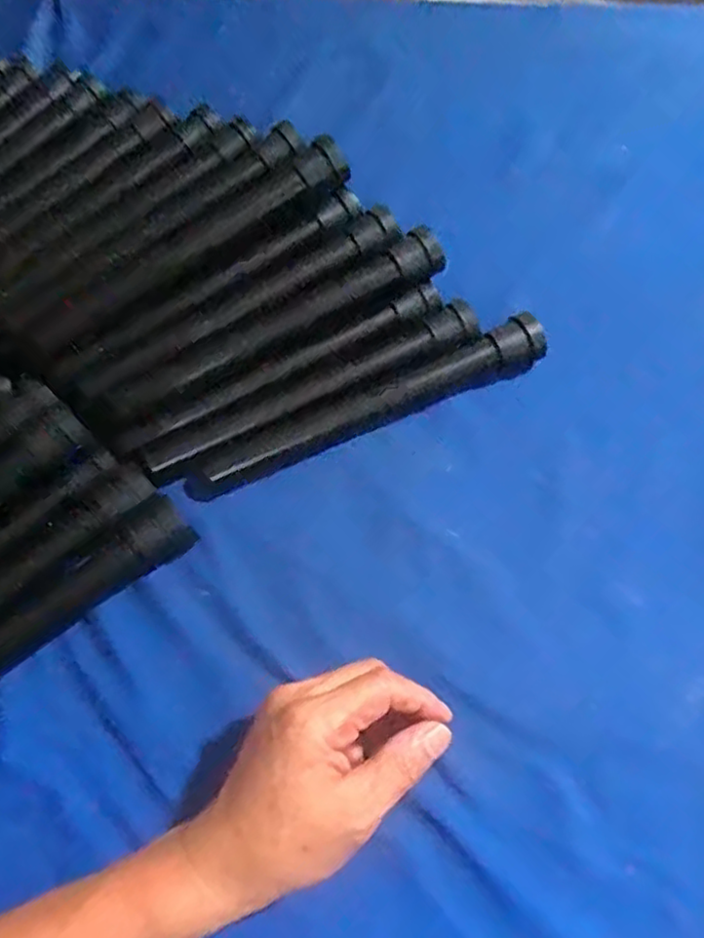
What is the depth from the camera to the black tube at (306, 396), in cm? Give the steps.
Edges: (150, 468), (474, 315)
Actual span across the view ≈ 24.7 cm
Span in the image = √((474 - 150)² + (468 - 315)²) = 358 px
Focal length ≈ 680 px
Depth = focal length · actual span / span in the image = 680 · 24.7 / 358 = 46.9 cm
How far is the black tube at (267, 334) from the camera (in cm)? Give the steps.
Edges: (116, 439), (436, 240)
Actual span across the view ≈ 25.7 cm
Span in the image = √((436 - 116)² + (439 - 240)²) = 377 px
Depth = focal length · actual span / span in the image = 680 · 25.7 / 377 = 46.4 cm
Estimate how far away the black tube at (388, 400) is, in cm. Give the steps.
Edges: (188, 493), (543, 332)
Actual span across the view ≈ 26.2 cm
Span in the image = √((543 - 188)² + (493 - 332)²) = 390 px
Depth = focal length · actual span / span in the image = 680 · 26.2 / 390 = 45.7 cm
